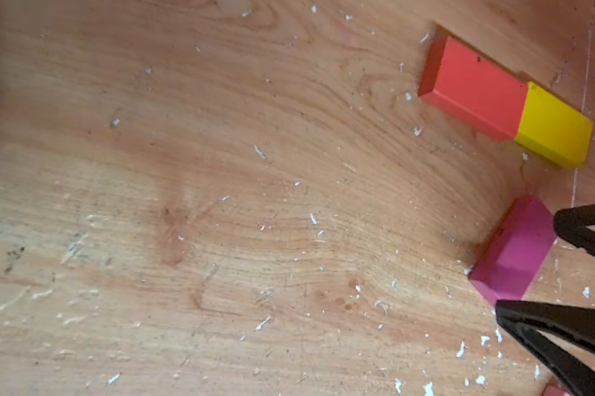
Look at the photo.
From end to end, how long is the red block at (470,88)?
6.2 cm.
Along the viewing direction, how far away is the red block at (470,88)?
25.4 cm.
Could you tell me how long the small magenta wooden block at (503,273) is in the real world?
6.3 cm.
